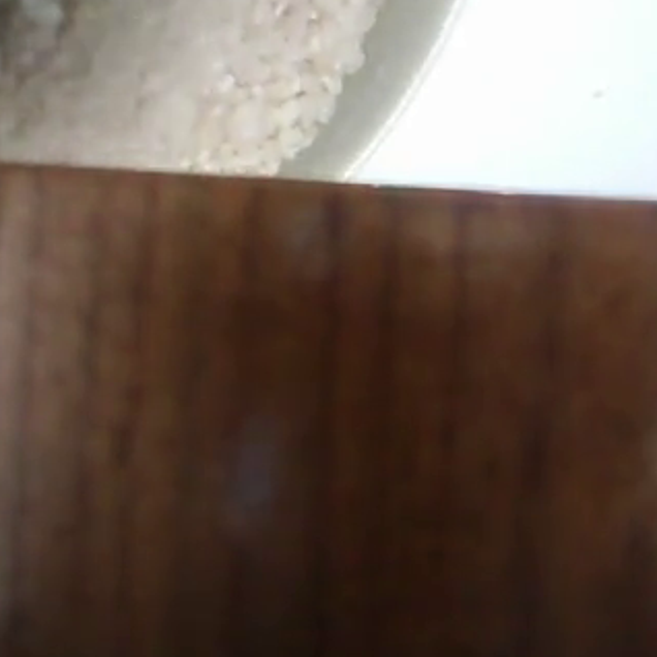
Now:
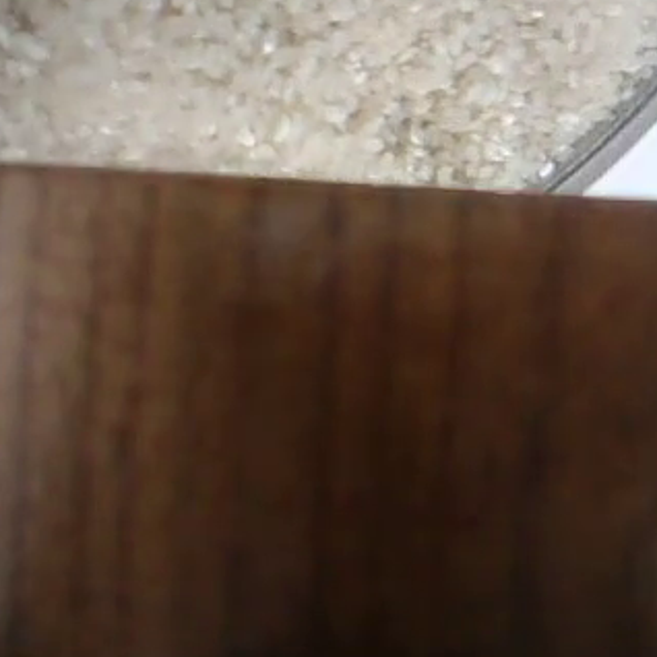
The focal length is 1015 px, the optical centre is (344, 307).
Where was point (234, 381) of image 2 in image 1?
moved
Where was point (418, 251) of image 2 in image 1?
moved
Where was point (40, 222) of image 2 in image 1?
moved
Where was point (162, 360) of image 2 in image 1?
moved
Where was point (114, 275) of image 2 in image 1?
moved
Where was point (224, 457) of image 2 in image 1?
moved
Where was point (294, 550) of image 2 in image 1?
moved
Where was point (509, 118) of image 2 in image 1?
out of view
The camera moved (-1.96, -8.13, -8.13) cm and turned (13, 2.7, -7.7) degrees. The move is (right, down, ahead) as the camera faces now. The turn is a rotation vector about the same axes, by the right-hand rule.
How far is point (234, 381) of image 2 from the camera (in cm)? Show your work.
In image 1: it moved, so can't triangulate
Depth by eye ≈ 7.2 cm
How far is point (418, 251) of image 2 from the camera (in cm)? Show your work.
In image 1: it moved, so can't triangulate
Depth by eye ≈ 7.3 cm
